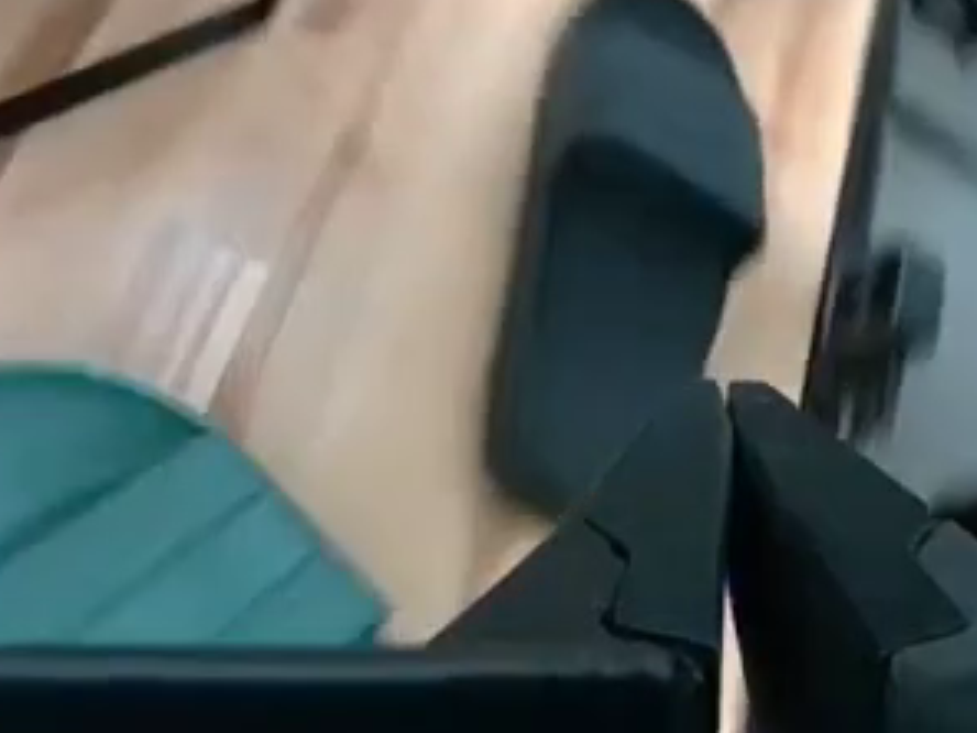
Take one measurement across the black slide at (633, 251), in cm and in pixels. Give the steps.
Real size: about 8.4 cm
Opposite edges: (520, 232), (734, 269)
Apparent size = sqrt((734 - 520)^2 + (269 - 232)^2) = 217 px
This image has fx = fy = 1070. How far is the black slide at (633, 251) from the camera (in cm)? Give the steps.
Depth = focal length * real size / apparent size = 1070 * 8.4 / 217 = 41.4 cm
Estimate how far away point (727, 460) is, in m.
0.085
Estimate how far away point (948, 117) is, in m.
2.033
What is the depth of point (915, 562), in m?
0.067
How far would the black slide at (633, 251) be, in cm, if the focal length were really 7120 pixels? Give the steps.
Depth = focal length * real size / apparent size = 7120 * 8.4 / 217 = 275.6 cm
